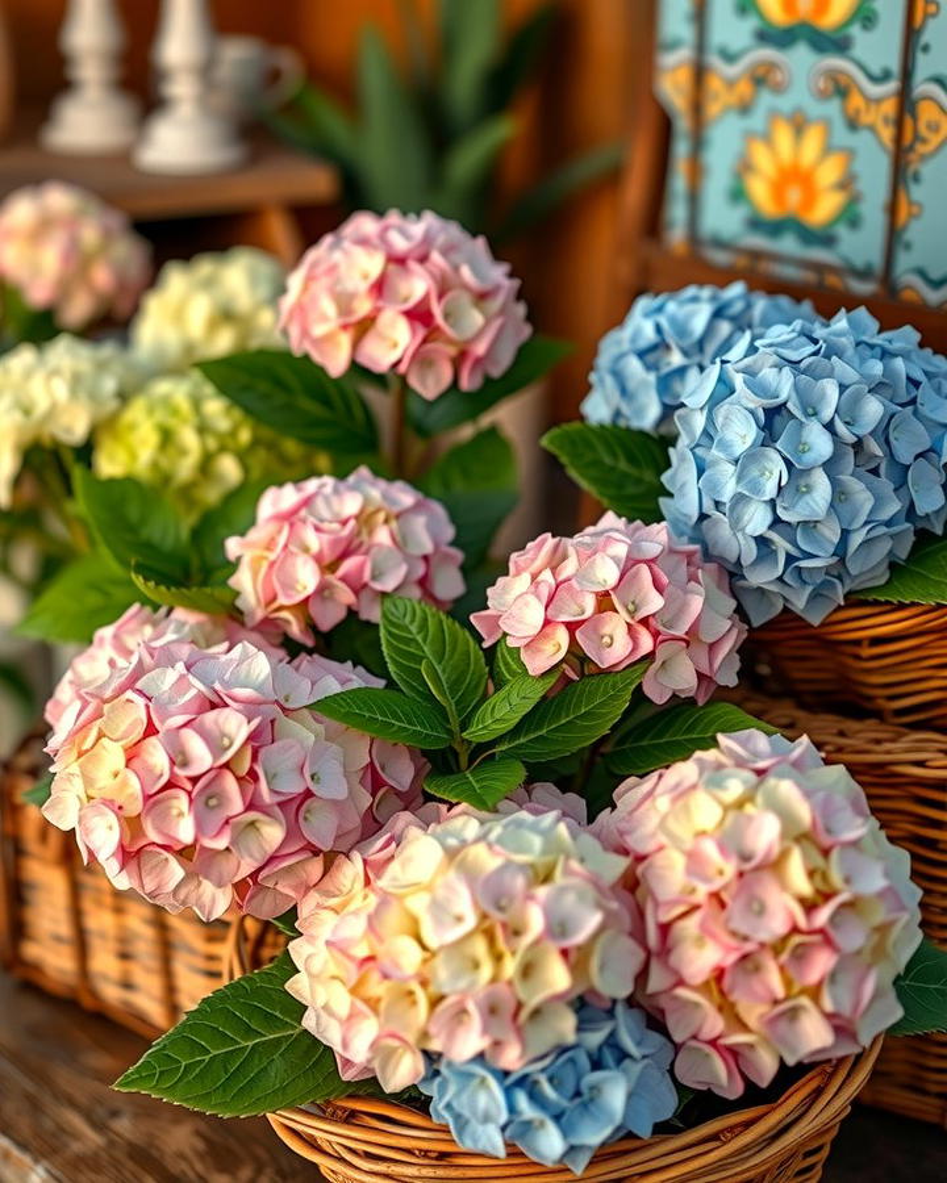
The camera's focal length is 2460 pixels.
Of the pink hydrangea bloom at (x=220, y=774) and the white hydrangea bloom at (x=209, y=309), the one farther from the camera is the white hydrangea bloom.
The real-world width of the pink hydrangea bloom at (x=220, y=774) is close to 0.16 meters.
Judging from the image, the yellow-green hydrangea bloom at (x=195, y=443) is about 0.13 meters long.
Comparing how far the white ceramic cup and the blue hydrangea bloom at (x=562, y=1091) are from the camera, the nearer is the blue hydrangea bloom.
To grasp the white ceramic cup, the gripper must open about 0.10 meters.
